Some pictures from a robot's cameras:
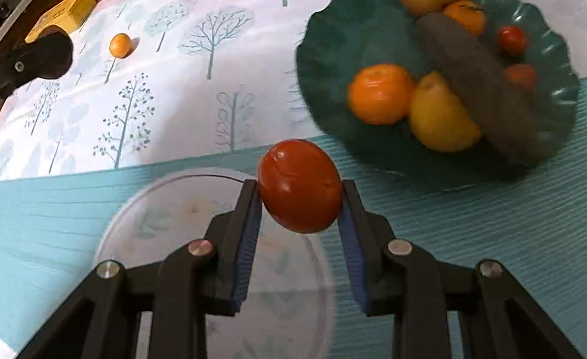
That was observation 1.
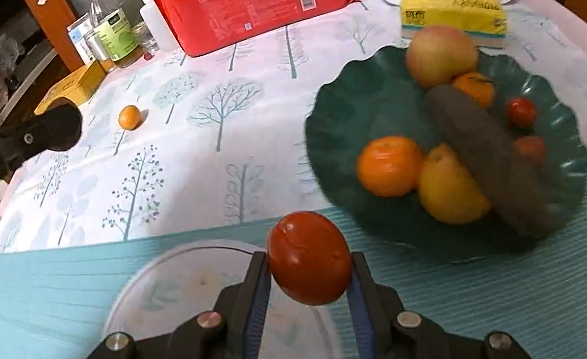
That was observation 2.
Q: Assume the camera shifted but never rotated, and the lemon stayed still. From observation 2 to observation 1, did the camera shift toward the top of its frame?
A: No.
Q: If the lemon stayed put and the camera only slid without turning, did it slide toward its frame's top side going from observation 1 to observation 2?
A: Yes.
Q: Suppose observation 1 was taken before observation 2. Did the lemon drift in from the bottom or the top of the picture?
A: The top.
